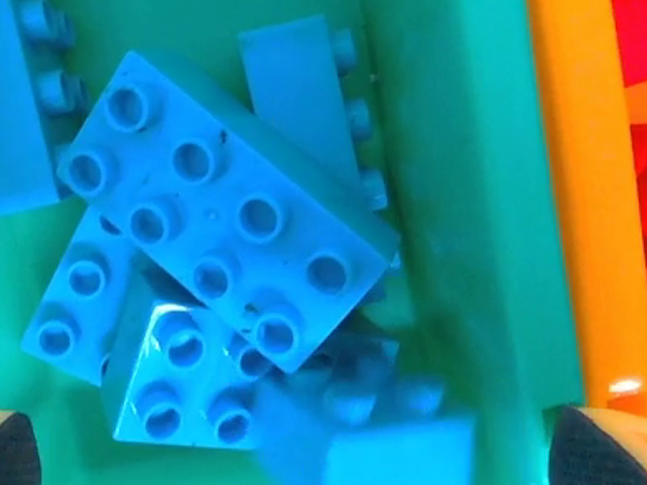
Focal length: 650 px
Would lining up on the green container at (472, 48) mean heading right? yes
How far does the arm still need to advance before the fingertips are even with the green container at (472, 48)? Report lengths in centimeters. 2.8 centimeters
